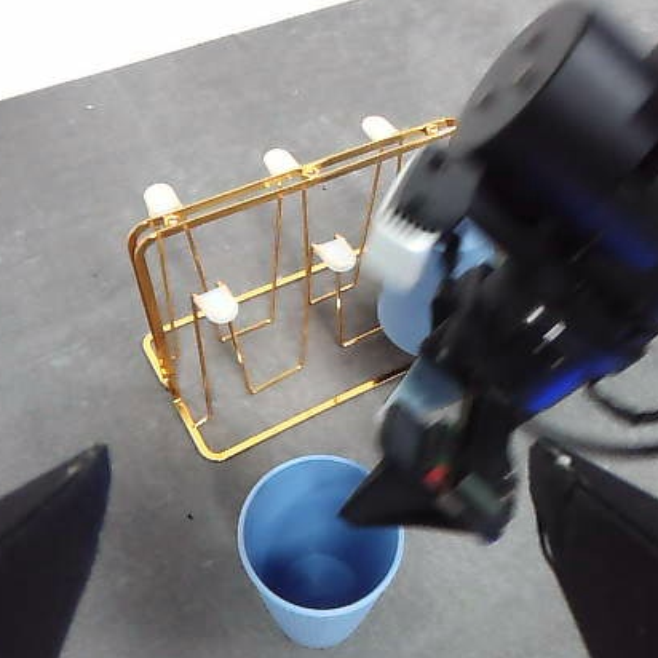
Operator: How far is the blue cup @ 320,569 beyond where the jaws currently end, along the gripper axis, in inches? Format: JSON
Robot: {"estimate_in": 9.9}
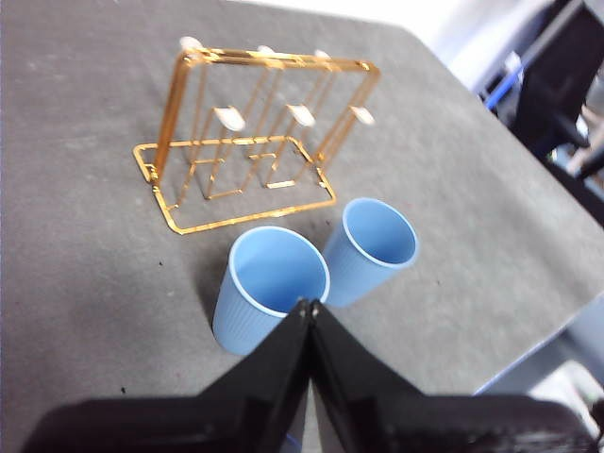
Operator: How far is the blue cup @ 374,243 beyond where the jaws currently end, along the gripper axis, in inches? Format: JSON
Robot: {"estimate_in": 12.4}
